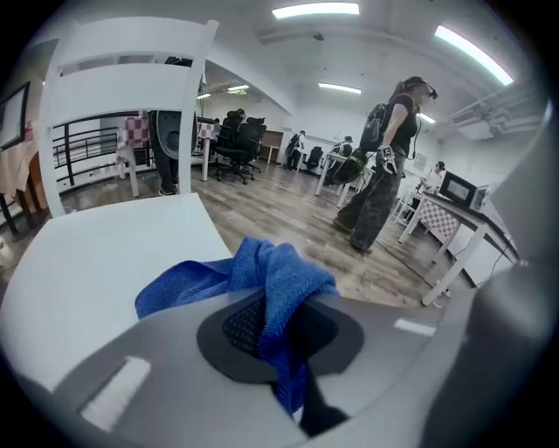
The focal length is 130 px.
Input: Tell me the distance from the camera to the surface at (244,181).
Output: roughly 1.9 m
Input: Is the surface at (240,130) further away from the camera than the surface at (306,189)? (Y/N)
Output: N
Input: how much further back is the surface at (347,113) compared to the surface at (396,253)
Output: roughly 2.2 m
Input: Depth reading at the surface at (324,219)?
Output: roughly 1.5 m
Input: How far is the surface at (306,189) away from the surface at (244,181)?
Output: roughly 1.3 m
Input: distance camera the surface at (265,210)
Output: roughly 1.3 m
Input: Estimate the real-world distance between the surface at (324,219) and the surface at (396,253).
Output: roughly 1.0 m
